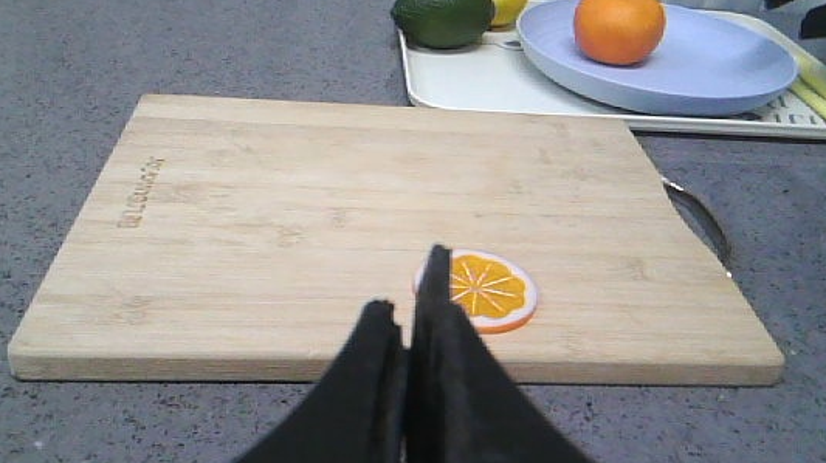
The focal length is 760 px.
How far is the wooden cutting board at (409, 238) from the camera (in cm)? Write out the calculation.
Real size ≈ 32.4 cm
Opposite edges: (68, 236), (700, 241)
Apparent size = √((700 − 68)² + (241 − 236)²) = 632 px
Distance = focal length × real size ÷ apparent size = 760 × 32.4 ÷ 632 = 39.0 cm
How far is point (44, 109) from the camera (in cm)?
51.0
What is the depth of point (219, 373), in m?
0.315
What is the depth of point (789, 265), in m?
0.429
